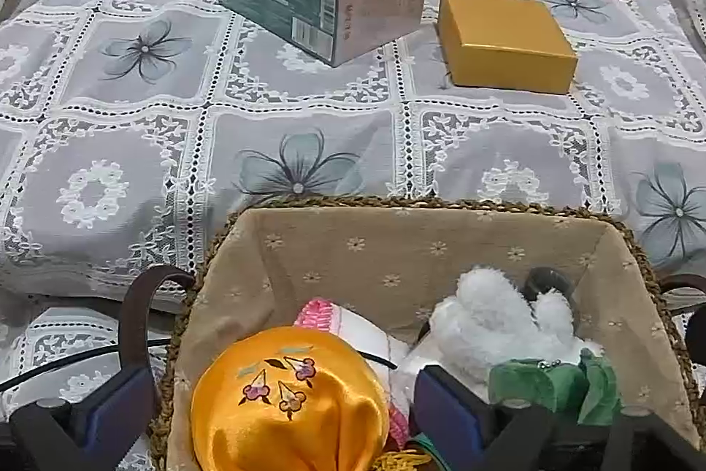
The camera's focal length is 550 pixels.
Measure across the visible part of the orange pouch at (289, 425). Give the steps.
Real size ≈ 8.0 cm
Opposite edges: (189, 412), (386, 438)
Apparent size = √((386 − 189)² + (438 − 412)²) = 199 px
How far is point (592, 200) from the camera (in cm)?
29.9
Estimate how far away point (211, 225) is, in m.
0.31
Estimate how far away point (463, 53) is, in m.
0.33
